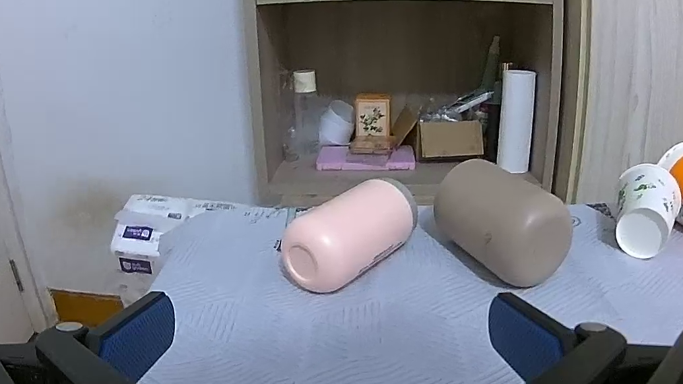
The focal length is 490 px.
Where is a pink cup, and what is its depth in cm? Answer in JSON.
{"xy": [346, 234], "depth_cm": 35.4}
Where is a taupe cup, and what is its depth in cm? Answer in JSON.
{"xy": [505, 222], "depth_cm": 34.1}
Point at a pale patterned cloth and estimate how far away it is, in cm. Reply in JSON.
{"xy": [320, 355], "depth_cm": 29.5}
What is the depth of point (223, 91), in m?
1.135
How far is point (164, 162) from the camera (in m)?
1.216
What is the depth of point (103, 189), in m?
1.258
